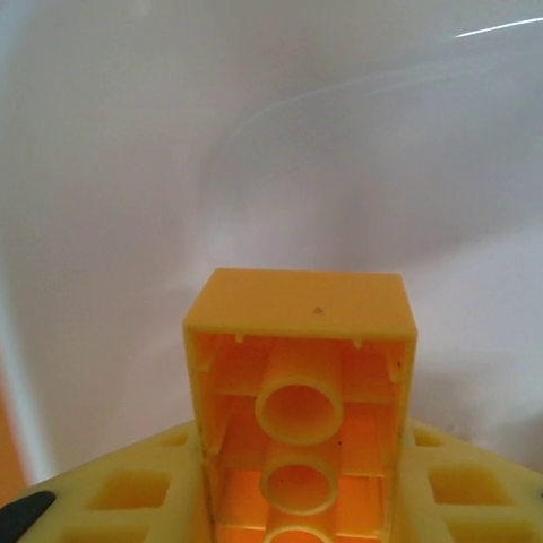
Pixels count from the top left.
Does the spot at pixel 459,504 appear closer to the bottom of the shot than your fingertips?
yes
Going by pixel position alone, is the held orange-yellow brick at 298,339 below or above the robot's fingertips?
above
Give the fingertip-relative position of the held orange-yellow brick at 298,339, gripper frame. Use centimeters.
0.1 centimeters to the left, 3.3 centimeters up, 0.9 centimeters back
